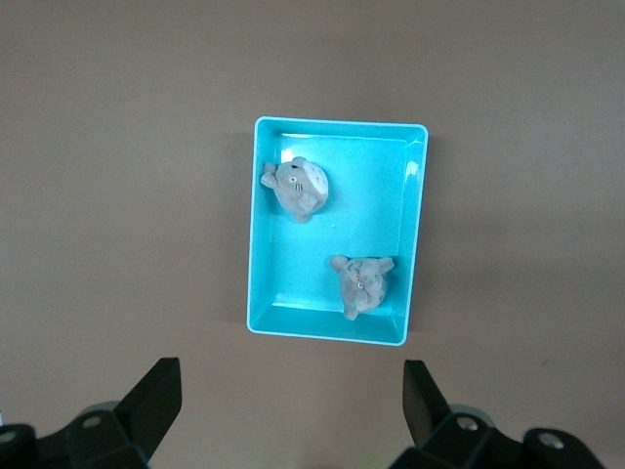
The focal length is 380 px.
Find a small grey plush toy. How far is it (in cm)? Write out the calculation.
Position in the image: (298, 181)
Opposite edges: (280, 164), (319, 206)
Size in pixels = sqrt((319 - 280)^2 + (206 - 164)^2) = 57 px
Real size ≈ 8.7 cm
Depth = focal length * real size / size in pixels = 380 * 8.7 / 57 = 58.0 cm
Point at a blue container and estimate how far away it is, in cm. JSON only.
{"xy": [372, 161], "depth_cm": 63.0}
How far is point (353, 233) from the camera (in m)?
0.650
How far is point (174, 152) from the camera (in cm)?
65.1
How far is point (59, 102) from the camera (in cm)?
65.2
